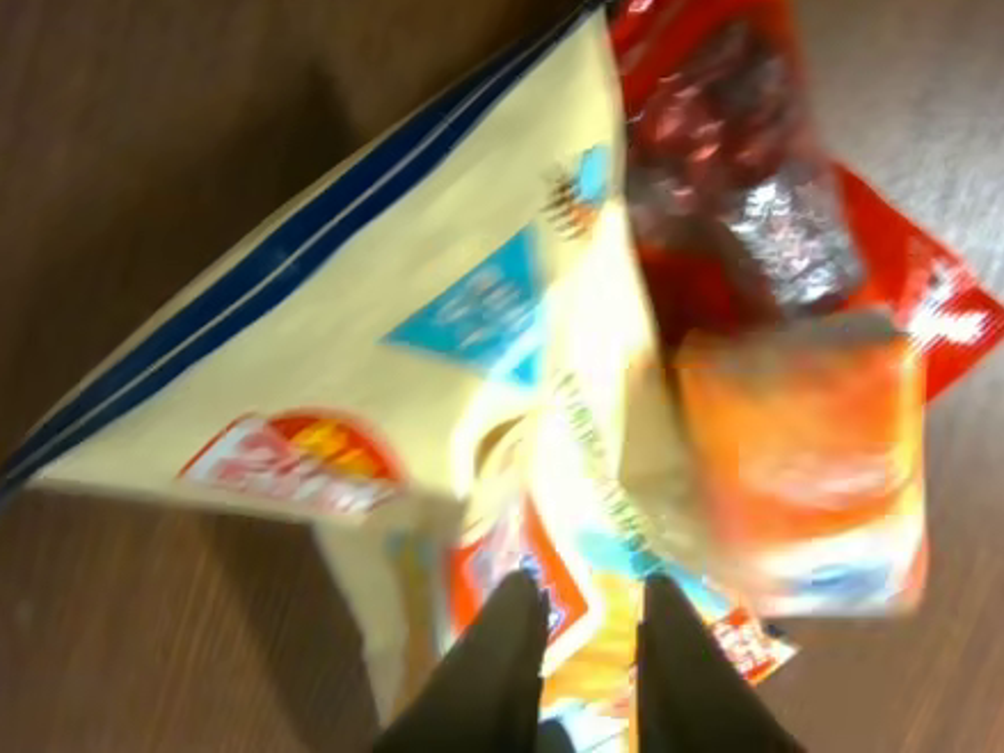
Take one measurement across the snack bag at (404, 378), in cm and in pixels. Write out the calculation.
True size ≈ 5.9 cm
Edge pixels: (278, 213), (476, 473)
Size in pixels = sqrt((476 - 278)^2 + (473 - 213)^2) = 327 px
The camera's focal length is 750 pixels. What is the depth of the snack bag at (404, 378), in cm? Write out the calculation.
Depth = focal length * true size / size in pixels = 750 * 5.9 / 327 = 13.5 cm
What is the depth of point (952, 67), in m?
0.241
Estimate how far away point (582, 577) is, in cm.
20.2
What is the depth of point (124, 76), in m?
0.204
